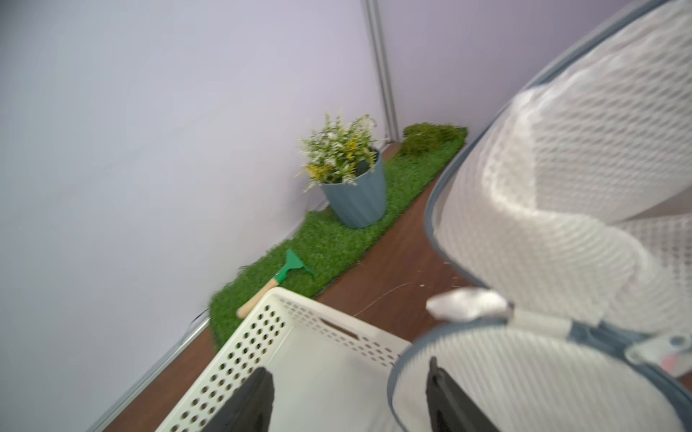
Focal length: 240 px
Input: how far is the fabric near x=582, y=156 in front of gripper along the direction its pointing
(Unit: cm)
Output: 2.6 cm.
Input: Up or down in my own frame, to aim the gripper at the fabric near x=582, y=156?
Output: Up.
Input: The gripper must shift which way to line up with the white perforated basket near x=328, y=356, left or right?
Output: Left.
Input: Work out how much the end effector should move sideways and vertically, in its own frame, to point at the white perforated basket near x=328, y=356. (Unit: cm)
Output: 2.6 cm to the left, then 21.5 cm down.
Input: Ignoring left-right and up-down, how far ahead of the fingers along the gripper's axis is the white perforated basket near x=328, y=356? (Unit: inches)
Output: 6.9 in.
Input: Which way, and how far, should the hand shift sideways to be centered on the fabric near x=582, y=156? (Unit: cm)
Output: 8.3 cm to the right.
